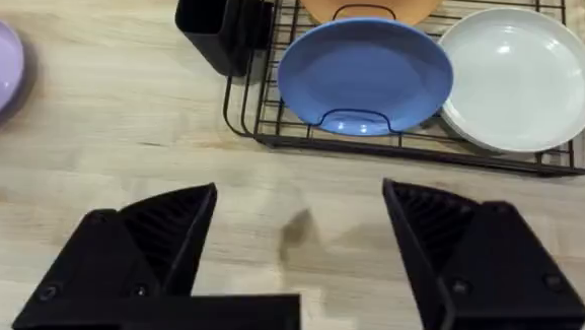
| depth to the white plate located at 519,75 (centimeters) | 43.3 |
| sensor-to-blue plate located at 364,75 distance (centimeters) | 38.8 |
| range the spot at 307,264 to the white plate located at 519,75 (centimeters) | 33.3 |
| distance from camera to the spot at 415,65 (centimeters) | 36.5 |
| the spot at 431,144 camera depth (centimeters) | 45.1 |
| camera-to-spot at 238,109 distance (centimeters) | 48.2 |
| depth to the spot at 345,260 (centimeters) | 42.9 |
